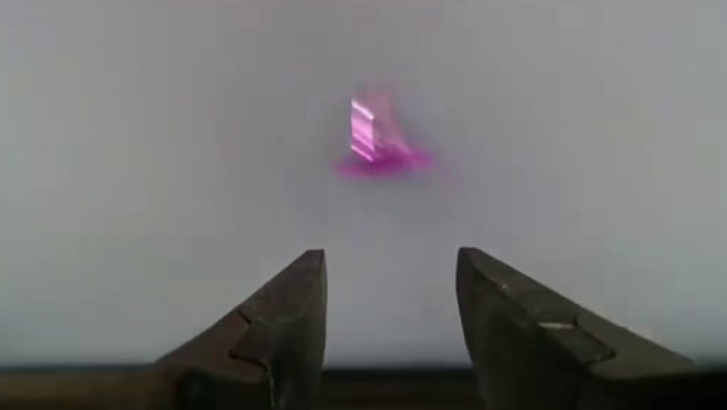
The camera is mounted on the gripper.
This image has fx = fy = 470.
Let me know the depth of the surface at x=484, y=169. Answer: Roughly 12.7 centimetres.
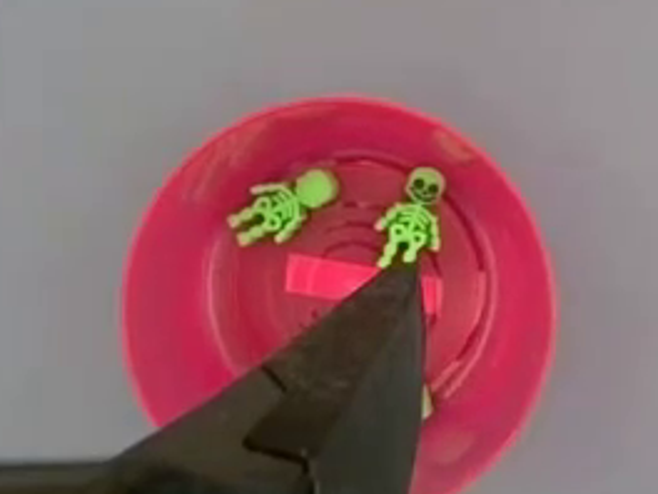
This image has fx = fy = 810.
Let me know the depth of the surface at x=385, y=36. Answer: Roughly 25.8 centimetres.
